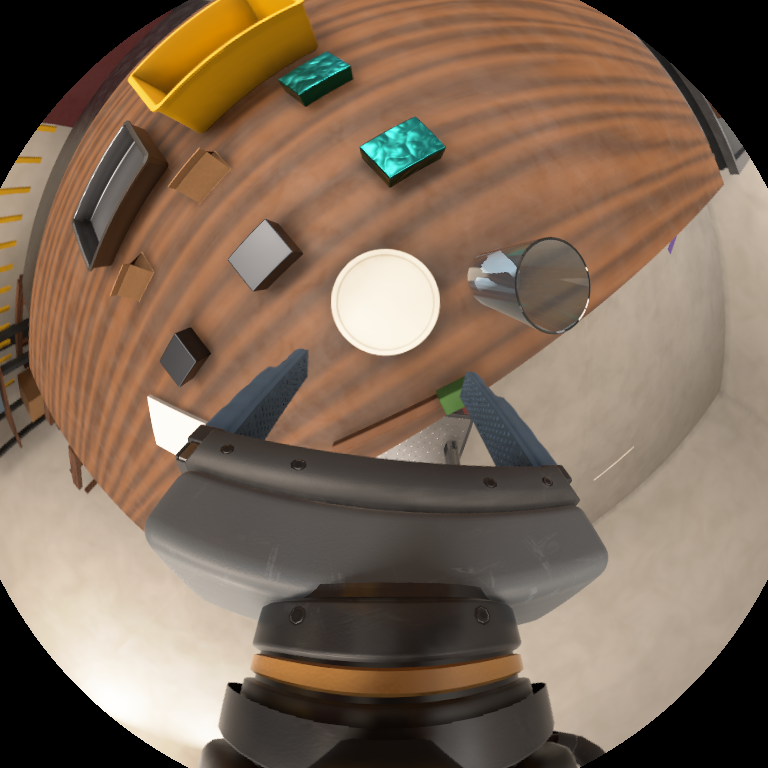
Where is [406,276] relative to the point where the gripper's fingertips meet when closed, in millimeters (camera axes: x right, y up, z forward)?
(19, 92, 19)

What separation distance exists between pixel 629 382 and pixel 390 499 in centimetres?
207.3

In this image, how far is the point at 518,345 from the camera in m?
0.283

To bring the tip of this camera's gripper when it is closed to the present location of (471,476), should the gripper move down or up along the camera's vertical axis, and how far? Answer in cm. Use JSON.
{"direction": "down", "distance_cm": 3.7}

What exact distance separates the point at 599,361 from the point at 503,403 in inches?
63.34

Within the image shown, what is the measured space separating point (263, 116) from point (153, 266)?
0.250 meters

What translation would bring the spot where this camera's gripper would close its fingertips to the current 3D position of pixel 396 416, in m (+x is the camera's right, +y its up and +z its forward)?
(0.013, -0.048, 0.105)

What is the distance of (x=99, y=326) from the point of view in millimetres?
267

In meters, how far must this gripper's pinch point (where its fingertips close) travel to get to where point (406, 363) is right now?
0.092

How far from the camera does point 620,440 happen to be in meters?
1.436

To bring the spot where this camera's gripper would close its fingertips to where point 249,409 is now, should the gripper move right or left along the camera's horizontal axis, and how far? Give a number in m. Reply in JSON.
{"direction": "left", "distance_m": 0.065}

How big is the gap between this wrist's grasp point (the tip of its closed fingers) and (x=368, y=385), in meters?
0.102

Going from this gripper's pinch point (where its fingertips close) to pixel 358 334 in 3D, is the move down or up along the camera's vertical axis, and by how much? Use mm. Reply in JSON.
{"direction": "up", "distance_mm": 40}

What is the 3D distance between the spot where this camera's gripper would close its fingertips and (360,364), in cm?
9.5

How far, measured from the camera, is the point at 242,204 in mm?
218

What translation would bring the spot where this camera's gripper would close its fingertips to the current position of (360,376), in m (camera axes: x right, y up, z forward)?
(-0.030, 0.000, 0.095)

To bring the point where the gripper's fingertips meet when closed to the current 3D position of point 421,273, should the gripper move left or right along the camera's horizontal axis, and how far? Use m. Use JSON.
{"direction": "right", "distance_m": 0.033}

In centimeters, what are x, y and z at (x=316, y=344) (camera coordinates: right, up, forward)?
(-7.7, 4.5, 28.8)

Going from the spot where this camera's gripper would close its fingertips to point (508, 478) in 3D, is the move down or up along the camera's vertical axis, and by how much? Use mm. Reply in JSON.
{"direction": "down", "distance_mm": 39}

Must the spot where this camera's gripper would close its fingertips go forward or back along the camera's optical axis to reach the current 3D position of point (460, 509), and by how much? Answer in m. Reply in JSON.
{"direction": "back", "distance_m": 0.146}
